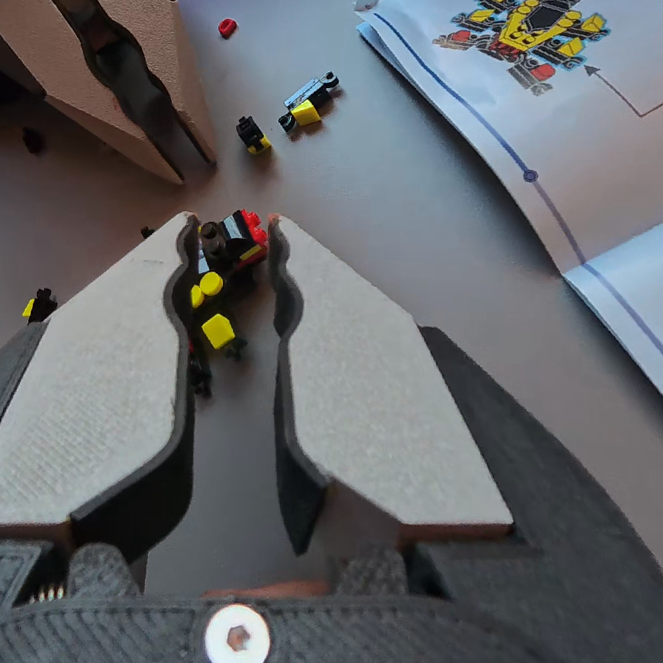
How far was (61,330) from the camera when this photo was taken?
0.09 meters

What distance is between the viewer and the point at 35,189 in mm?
267

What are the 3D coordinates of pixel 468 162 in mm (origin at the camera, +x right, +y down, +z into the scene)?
(41, -55, 176)

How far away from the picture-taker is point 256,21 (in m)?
0.24

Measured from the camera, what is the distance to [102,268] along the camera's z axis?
227mm

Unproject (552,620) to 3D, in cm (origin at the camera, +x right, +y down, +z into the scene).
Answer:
(2.1, 2.9, 6.4)

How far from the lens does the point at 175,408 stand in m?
0.08

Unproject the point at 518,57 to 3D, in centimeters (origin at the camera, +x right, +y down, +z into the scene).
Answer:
(5.3, -8.2, 16.2)

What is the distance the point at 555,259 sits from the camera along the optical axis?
0.504 feet

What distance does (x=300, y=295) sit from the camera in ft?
0.34

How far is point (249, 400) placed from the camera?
0.589ft

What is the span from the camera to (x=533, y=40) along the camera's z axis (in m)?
0.16
